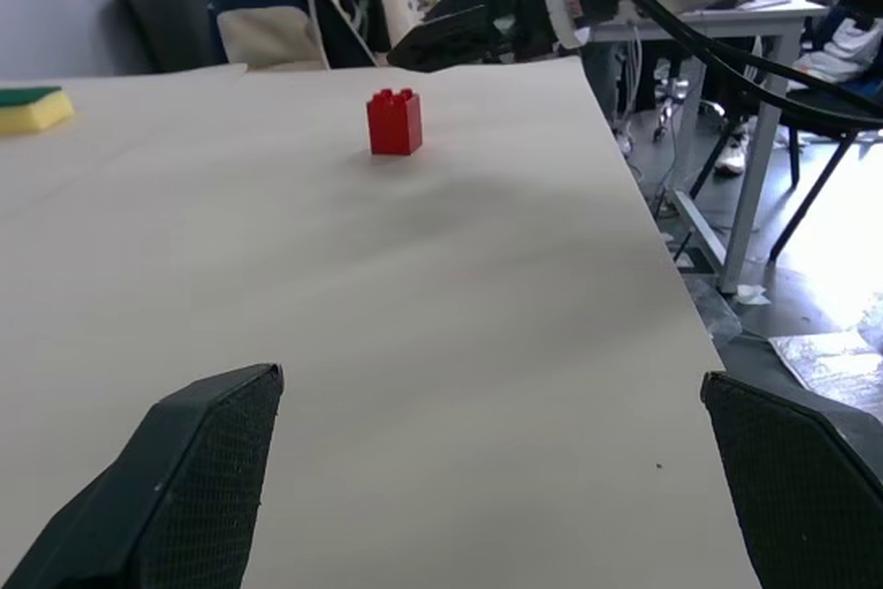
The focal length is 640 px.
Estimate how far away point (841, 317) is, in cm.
132.6
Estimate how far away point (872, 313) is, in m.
1.335
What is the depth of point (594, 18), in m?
0.352
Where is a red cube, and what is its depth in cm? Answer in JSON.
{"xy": [397, 122], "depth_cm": 46.1}
